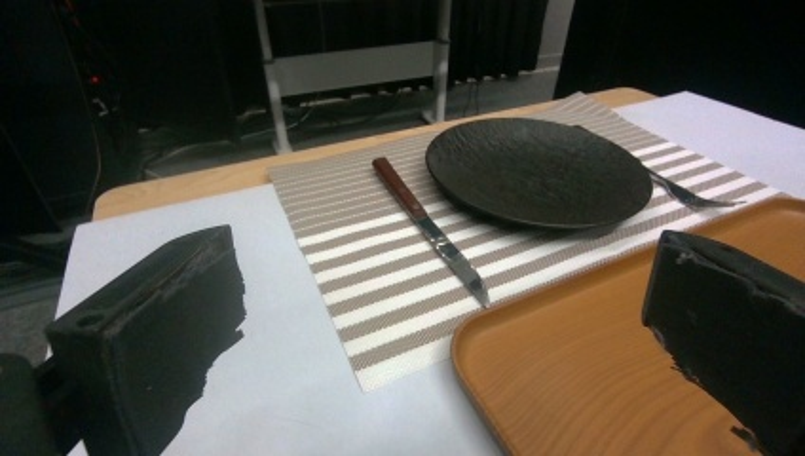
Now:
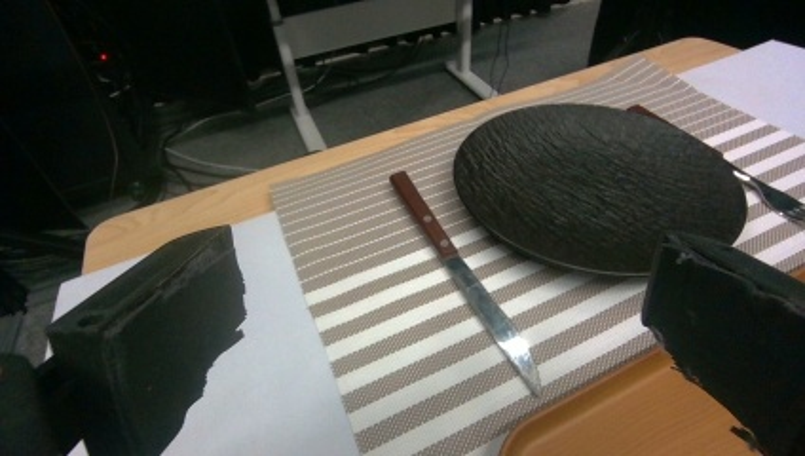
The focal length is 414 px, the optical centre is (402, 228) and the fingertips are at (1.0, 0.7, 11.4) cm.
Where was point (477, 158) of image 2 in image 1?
[446, 151]
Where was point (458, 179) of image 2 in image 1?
[430, 164]
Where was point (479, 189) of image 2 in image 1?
[447, 171]
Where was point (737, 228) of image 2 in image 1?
[645, 207]
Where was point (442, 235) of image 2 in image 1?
[416, 202]
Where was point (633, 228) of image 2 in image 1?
[567, 203]
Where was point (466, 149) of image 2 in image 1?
[437, 143]
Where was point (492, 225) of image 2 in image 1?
[457, 192]
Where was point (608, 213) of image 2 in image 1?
[549, 193]
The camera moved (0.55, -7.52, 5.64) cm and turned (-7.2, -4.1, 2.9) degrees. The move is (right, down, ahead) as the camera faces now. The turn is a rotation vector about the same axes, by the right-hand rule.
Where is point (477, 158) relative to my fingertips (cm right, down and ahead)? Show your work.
In image 1: (446, 151)
Lens distortion: small
Without the rotation = (446, 151) rotated by (7.2, 4.1, -2.9) degrees = (473, 91)
Shift in y = 91 - 158 = -67 px
Pixels from centre = 91 - 228 = -137 px
Depth = (focal length * move down - pixels from centre * move ahead) / shift = (414 * (-7.52) - (-137) * 5.64) / (-67) = (-3113.28 - (-772.68)) / (-67) = -2340.6 / (-67) = 34.9 cm
Right of the camera = (x - centre x) * depth / focal length = (477 - 402) * 34.9 / 414 = 6.3 cm
Down from the camera = (y - centre y) * depth / focal length = (158 - 228) * 34.9 / 414 = -5.9 cm
From the fingertips = (right, down, depth) - fingertips = (6.3, -5.9, 34.9) - (1.0, 0.7, 11.4) = (5.3, -6.6, 23.5) cm
Between the fingers? no
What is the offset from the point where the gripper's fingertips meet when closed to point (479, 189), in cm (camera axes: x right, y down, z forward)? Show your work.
In image 1: (447, 171)
Lens distortion: small
Without the rotation = (447, 171) rotated by (7.2, 4.1, -2.9) degrees = (474, 113)
Shift in y = 113 - 189 = -76 px
Pixels from centre = 113 - 228 = -115 px
Depth = (focal length * move down - pixels from centre * move ahead) / shift = (414 * (-7.52) - (-115) * 5.64) / (-76) = (-3113.28 - (-648.6)) / (-76) = -2464.68 / (-76) = 32.4 cm
Right of the camera = (x - centre x) * depth / focal length = (479 - 402) * 32.4 / 414 = 6.0 cm
Down from the camera = (y - centre y) * depth / focal length = (189 - 228) * 32.4 / 414 = -3.1 cm
From the fingertips = (right, down, depth) - fingertips = (6.0, -3.1, 32.4) - (1.0, 0.7, 11.4) = (5.0, -3.8, 21.0) cm
Between the fingers? no
